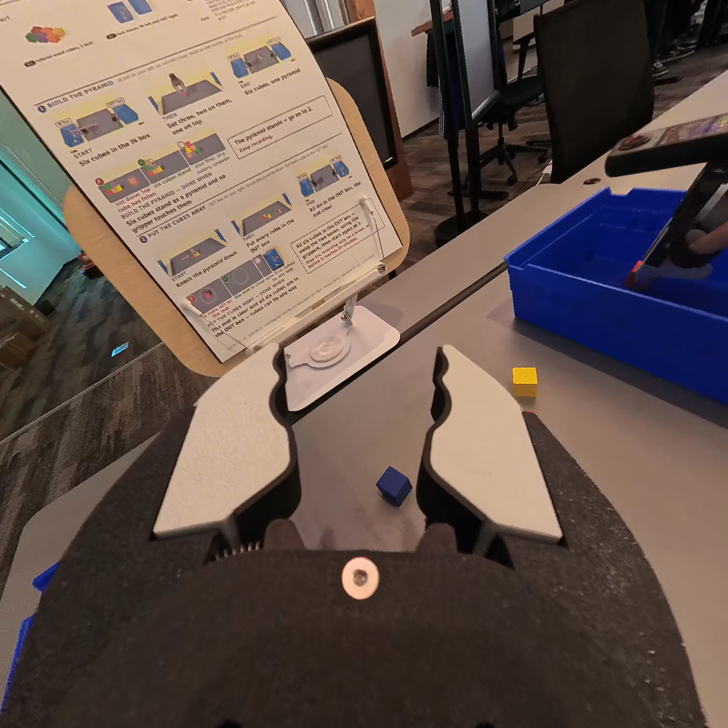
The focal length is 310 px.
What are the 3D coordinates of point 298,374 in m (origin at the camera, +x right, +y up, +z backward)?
(-0.112, -0.017, -0.524)

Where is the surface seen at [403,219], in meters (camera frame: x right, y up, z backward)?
(0.055, 0.201, -0.423)

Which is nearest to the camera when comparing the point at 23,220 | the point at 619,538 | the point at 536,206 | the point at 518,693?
the point at 518,693

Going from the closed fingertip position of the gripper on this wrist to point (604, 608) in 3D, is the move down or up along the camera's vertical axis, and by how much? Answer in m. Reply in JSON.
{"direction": "down", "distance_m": 0.048}

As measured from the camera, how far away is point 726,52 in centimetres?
291.2

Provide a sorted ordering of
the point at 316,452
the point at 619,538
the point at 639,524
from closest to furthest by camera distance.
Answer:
the point at 619,538, the point at 639,524, the point at 316,452

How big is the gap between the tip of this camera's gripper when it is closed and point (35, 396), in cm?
381.1

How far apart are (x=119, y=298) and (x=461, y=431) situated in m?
5.04

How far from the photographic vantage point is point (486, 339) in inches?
17.69

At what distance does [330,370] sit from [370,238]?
0.696 ft

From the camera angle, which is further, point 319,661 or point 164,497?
point 164,497

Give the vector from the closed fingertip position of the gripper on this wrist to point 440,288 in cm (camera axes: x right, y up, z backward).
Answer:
(14.4, 13.3, -42.8)

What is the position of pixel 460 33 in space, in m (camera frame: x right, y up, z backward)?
(0.207, 0.712, -0.659)

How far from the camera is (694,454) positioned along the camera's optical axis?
0.28m

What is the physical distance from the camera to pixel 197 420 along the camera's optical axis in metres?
0.08

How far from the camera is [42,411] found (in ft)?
7.88

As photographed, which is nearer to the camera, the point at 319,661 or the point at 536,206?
the point at 319,661

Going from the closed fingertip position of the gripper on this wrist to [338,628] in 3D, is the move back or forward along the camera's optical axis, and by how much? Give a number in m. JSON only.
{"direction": "back", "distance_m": 0.100}

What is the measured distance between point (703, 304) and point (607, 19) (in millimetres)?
1114

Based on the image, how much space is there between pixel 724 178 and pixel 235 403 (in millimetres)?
447

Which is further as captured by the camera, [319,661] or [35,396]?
[35,396]

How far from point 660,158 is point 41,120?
1.902 feet

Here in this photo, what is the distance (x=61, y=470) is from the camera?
5.831 feet

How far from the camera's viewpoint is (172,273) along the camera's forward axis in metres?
0.33

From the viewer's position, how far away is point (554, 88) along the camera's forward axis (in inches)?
35.18

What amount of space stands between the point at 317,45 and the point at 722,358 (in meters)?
0.89

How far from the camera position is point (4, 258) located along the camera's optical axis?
4.95 meters
